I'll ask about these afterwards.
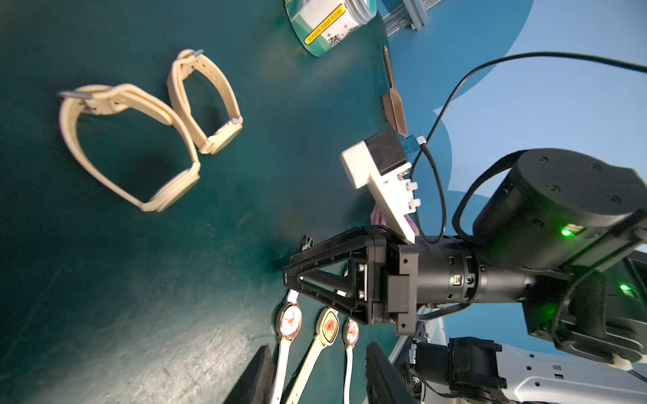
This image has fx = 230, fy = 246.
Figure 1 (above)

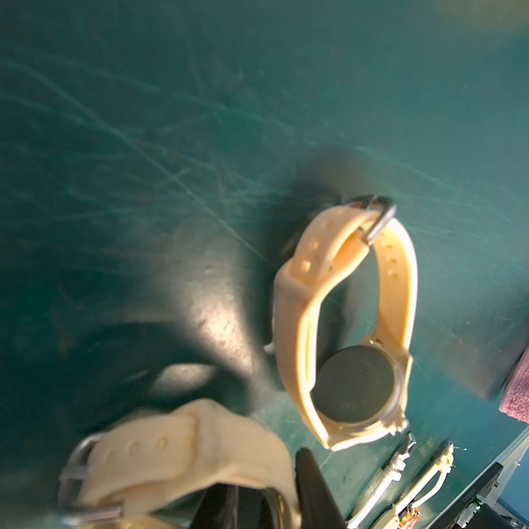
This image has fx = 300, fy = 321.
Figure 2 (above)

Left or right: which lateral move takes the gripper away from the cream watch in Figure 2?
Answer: Left
